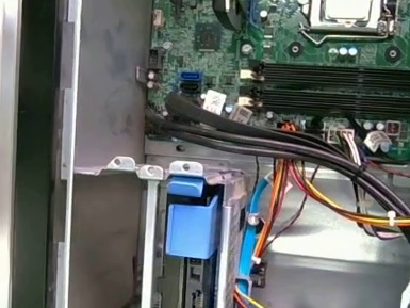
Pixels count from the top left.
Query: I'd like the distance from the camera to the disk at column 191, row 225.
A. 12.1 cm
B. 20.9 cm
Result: B. 20.9 cm
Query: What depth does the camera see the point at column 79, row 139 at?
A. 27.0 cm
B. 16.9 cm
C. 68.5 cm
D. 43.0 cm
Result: A. 27.0 cm
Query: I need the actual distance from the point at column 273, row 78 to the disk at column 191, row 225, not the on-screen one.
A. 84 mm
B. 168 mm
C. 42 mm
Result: B. 168 mm
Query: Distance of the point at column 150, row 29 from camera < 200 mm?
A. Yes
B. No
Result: B. No
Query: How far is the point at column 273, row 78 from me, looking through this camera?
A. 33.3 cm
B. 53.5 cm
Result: A. 33.3 cm
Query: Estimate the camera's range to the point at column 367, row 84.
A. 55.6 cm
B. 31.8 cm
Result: B. 31.8 cm
